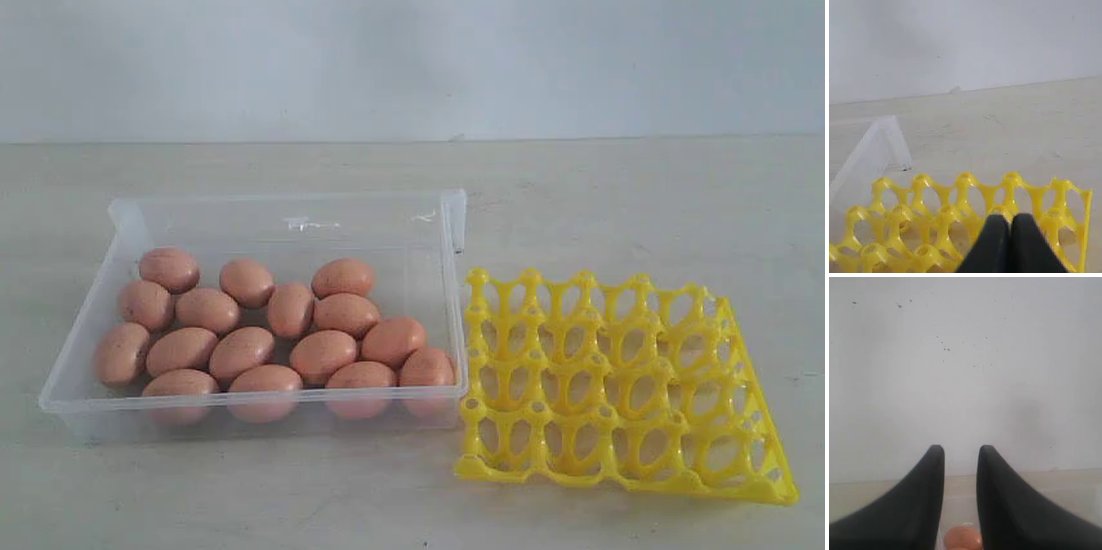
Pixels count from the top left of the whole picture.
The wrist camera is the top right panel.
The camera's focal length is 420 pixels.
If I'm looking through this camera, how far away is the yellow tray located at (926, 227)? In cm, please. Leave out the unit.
40.0
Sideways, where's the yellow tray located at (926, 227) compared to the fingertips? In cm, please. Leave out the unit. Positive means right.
-8.0
